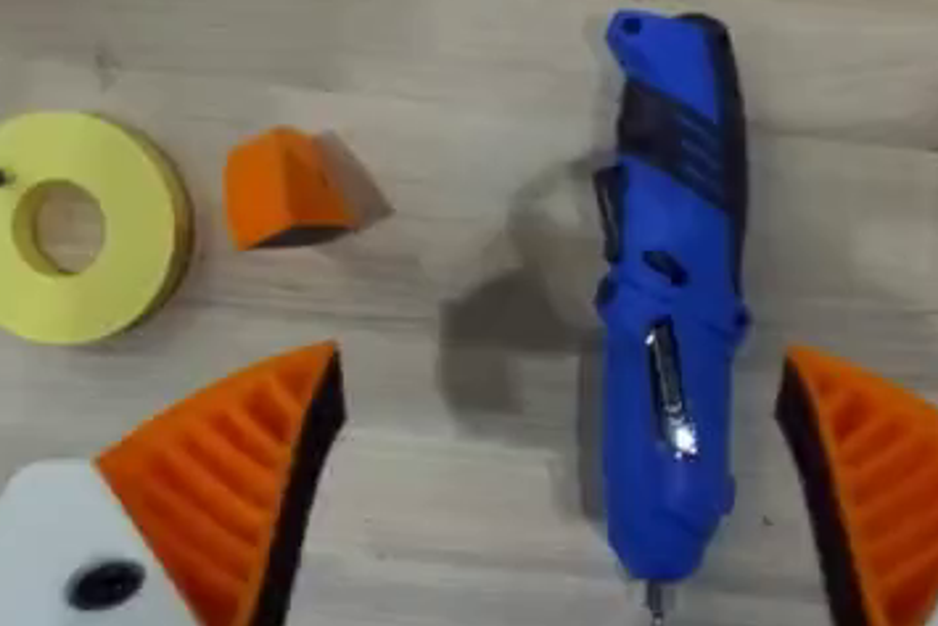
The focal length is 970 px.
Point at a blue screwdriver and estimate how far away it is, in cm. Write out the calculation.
Pixel: (672, 183)
Edges: (667, 16), (676, 578)
Size in the image = √((676 − 667)² + (578 − 16)²) = 562 px
Actual size ≈ 20.2 cm
Depth = focal length × actual size / size in the image = 970 × 20.2 / 562 = 34.9 cm
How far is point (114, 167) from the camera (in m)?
0.366
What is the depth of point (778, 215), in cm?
37.6
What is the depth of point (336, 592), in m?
0.395
